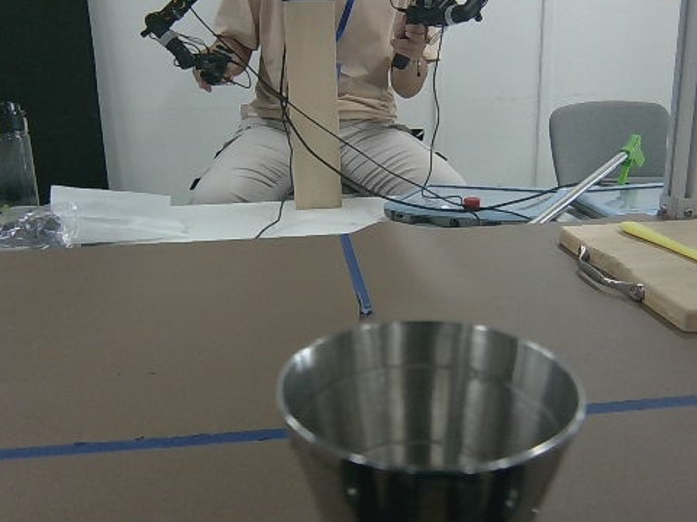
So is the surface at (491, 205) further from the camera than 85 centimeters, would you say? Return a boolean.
True
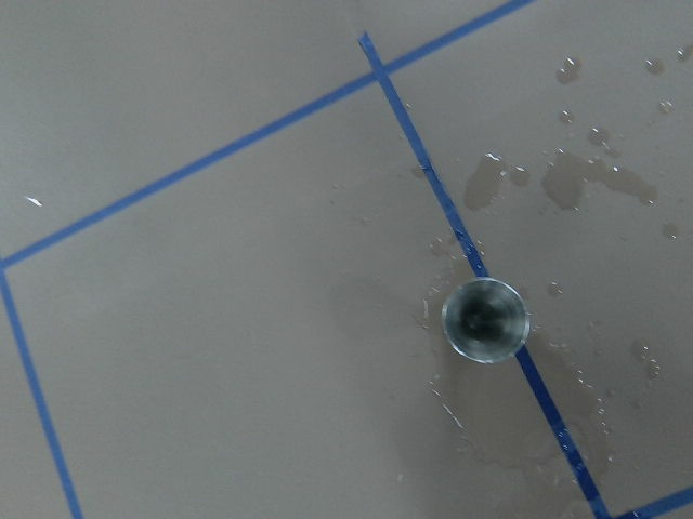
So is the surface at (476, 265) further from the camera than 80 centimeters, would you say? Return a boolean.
False
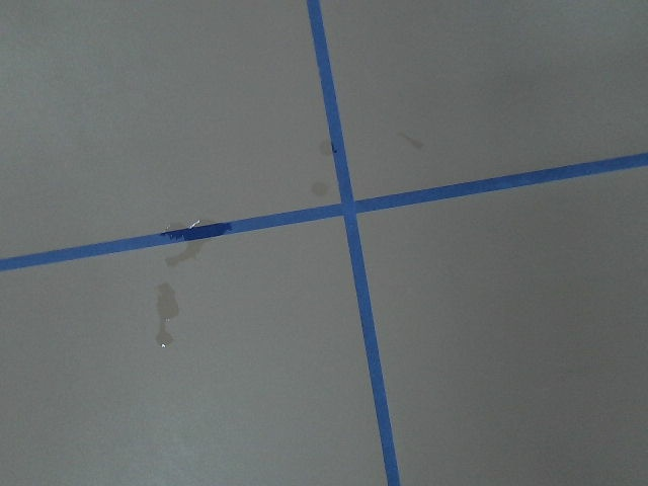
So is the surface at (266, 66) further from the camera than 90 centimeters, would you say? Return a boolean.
False
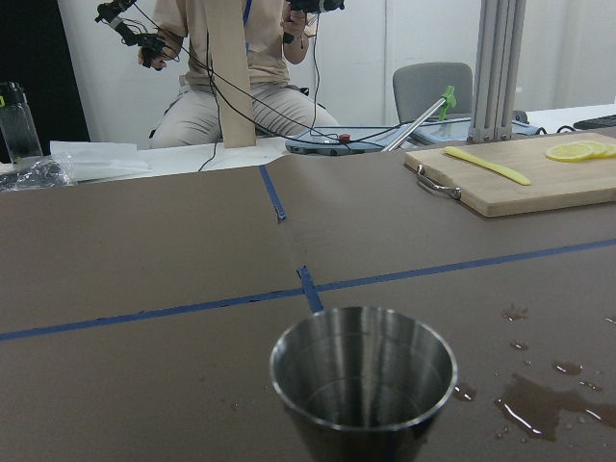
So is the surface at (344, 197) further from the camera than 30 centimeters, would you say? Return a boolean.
True
